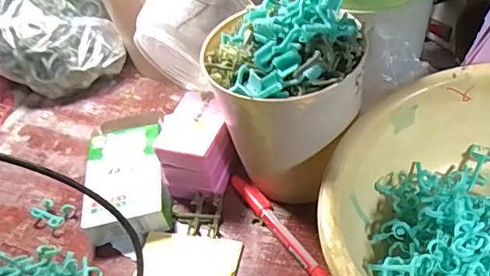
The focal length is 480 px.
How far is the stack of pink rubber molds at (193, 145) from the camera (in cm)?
40.2
